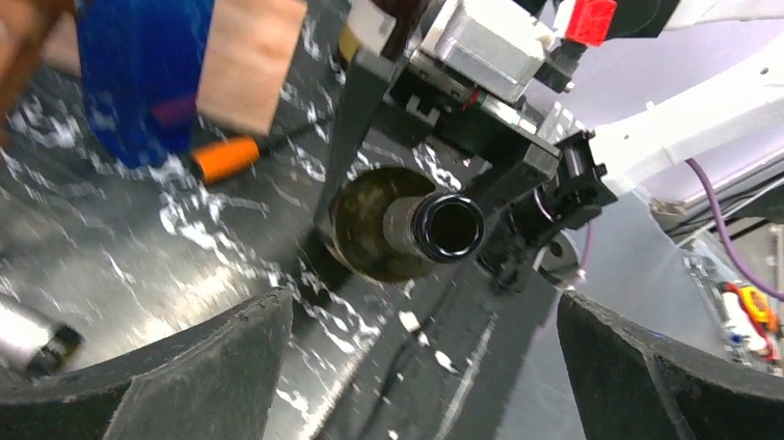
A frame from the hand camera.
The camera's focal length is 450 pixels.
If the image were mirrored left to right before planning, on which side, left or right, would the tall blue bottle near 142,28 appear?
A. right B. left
A
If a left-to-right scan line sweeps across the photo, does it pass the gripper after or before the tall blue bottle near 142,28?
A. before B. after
B
